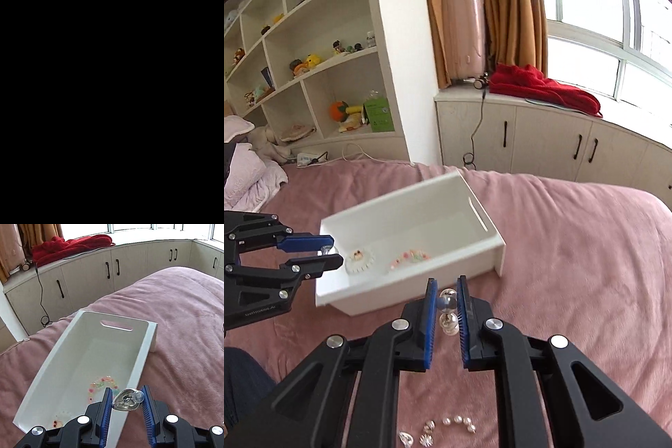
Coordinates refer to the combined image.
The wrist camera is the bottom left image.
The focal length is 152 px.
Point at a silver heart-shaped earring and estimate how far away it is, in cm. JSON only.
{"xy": [125, 403], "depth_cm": 11.6}
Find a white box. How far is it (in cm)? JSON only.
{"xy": [140, 360], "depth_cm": 25.0}
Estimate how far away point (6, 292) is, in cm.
57.8
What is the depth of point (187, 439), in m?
0.06
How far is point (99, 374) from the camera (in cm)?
35.1
